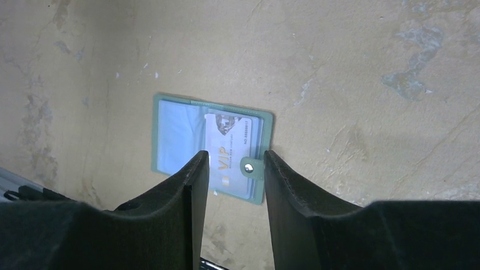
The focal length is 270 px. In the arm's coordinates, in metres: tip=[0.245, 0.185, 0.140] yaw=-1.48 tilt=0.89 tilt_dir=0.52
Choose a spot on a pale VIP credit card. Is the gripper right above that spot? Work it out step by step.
Pale VIP credit card: at (227, 128)
Spot straight below the gripper: (295, 130)
Error right in the image ≈ -0.074 m
Error up in the image ≈ -0.001 m
Image right, in the arm's axes = (cos(yaw), sin(yaw)) = (cos(-1.48), sin(-1.48)) = (0.091, -0.996)
Image up, in the arm's axes = (-sin(yaw), cos(yaw)) = (0.996, 0.091)
Move = error right × image right + error up × image up = -0.074 × (0.091, -0.996) + (-0.001) × (0.996, 0.091) = (-0.008, 0.074) m
New position = tip + move = (0.245, 0.185) + (-0.008, 0.074) = (0.237, 0.259) m
Length of the move = √((-0.008)² + 0.074²) = 0.074 m
Lined up (within 0.02 m)? 0.074 ≥ 0.02, so no
